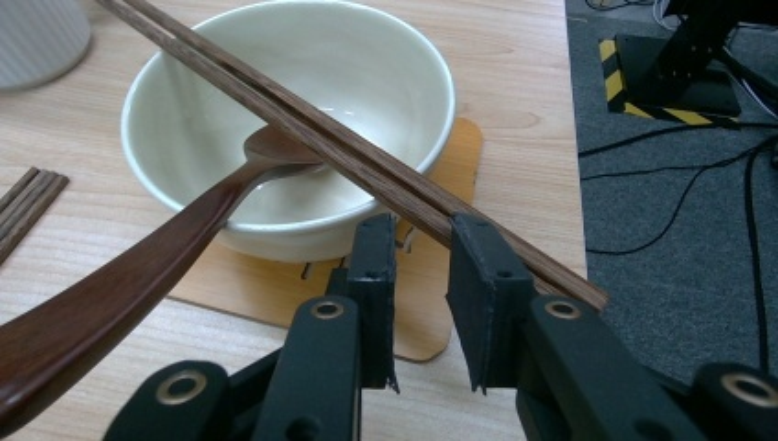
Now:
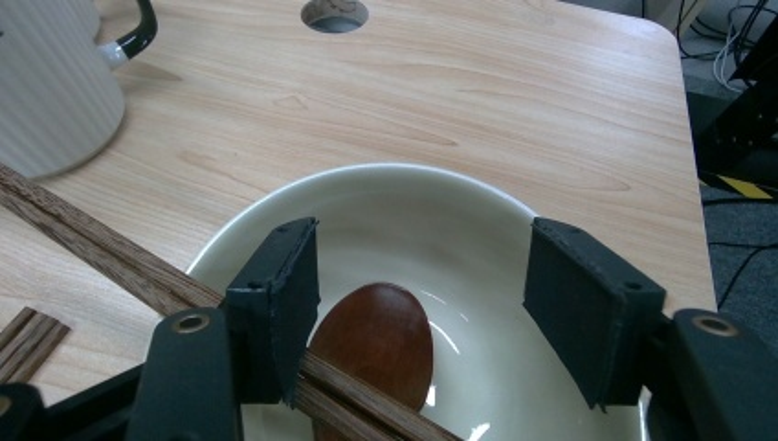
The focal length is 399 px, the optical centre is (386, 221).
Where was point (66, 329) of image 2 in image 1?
[67, 180]
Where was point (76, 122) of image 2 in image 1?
[51, 33]
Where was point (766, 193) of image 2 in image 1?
[707, 119]
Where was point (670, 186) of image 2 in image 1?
[545, 47]
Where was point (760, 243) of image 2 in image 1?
[704, 164]
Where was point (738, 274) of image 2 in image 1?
[686, 193]
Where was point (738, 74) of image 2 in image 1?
[670, 10]
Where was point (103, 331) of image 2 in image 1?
[96, 180]
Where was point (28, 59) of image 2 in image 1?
out of view
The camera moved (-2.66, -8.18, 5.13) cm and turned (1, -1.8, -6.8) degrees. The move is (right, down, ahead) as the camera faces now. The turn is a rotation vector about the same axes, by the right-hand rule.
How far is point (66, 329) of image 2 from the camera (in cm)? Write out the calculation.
In image 1: (67, 180)
Lens distortion: small
Corrected for the turn = (67, 180) rotated by (-1, 1.8, 6.8) degrees = (94, 152)
Parallax in y = 152 - 329 = -177 px
Pixels from centre = 152 - 221 = -69 px
Depth = (focal length · move down - pixels from centre · move ahead) / parallax = (399 · (-8.18) - (-69) · 5.13) / (-177) = (-3263.82 - (-353.97)) / (-177) = -2909.85 / (-177) = 16.4 cm
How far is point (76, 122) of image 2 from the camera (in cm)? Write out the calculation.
In image 1: (51, 33)
Lens distortion: small
Corrected for the turn = (51, 33) rotated by (-1, 1.8, 6.8) degrees = (98, 10)
Parallax in y = 10 - 122 = -112 px
Pixels from centre = 10 - 221 = -211 px
Depth = (focal length · move down - pixels from centre · move ahead) / parallax = (399 · (-8.18) - (-211) · 5.13) / (-112) = (-3263.82 - (-1082.43)) / (-112) = -2181.39 / (-112) = 19.5 cm
